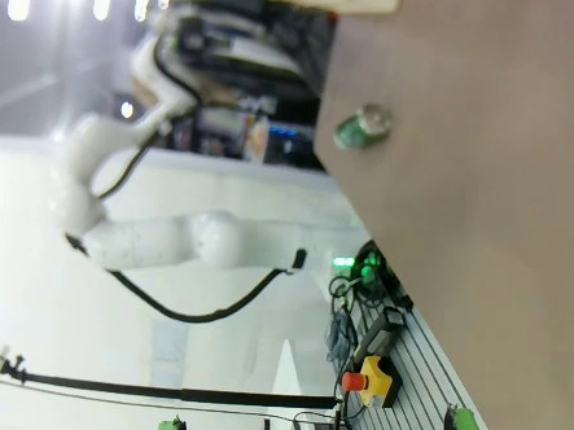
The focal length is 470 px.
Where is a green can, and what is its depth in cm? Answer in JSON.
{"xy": [364, 128], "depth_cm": 69.6}
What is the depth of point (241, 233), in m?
1.030
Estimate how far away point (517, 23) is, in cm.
37.9
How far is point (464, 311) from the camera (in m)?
0.450
